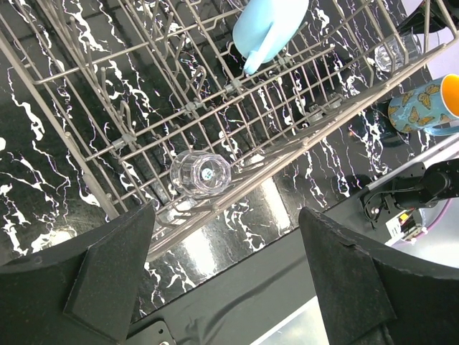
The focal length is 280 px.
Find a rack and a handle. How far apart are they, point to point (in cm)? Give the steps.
Rack: at (123, 141), depth ≈ 36.4 cm
Handle: at (255, 57), depth ≈ 39.8 cm
Offset in the image plane ≈ 21.5 cm
Depth offset = 39.8 − 36.4 = 3.4 cm
Straight-line distance = √(offset in the image plane² + depth offset²) = √(21.5² + 3.4²) = 21.8 cm
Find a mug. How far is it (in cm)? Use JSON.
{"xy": [267, 24], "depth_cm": 37.3}
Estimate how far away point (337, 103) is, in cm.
51.1
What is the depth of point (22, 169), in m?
0.355
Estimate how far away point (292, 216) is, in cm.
49.0
